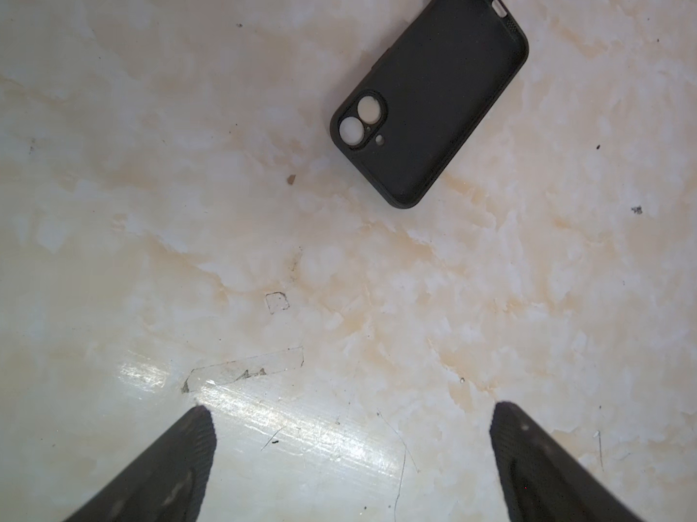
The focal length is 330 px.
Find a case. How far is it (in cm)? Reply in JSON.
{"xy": [429, 85], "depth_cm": 21.6}
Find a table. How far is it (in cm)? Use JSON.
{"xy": [81, 217], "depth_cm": 16.8}
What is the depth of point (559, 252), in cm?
25.5
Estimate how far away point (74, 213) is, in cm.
16.7
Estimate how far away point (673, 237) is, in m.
0.29
